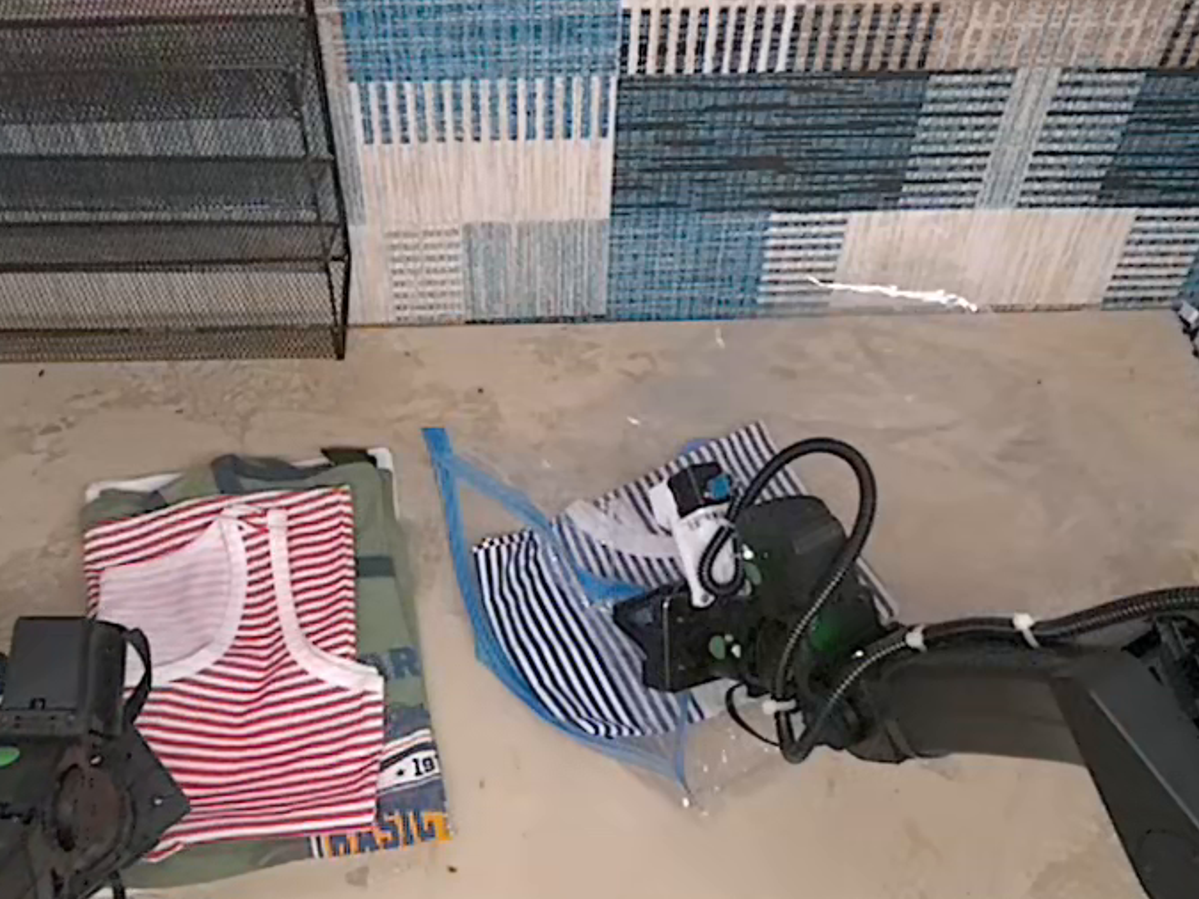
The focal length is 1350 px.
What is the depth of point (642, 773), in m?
0.928
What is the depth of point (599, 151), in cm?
113.0
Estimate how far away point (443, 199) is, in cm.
115.9
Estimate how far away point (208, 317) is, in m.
1.252
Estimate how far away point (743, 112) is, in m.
1.106
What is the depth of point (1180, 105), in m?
1.099
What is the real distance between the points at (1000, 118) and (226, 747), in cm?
78.9
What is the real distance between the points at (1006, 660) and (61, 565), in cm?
73.7
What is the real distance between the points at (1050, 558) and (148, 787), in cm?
69.9
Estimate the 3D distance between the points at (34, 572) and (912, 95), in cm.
80.4
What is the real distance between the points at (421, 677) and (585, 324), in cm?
41.3
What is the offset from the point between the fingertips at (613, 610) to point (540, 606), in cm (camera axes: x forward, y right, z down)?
4.4, -5.3, 0.2
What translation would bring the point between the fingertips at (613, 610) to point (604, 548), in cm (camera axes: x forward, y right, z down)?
6.9, -0.2, -4.2
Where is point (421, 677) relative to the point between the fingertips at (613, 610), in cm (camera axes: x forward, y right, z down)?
0.2, -14.1, 5.0
